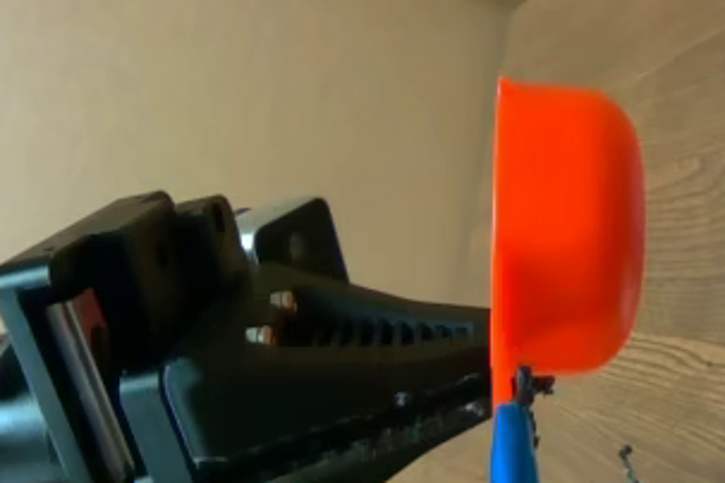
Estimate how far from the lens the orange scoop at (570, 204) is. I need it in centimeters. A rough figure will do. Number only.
14

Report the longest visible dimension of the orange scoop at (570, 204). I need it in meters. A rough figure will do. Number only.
0.06

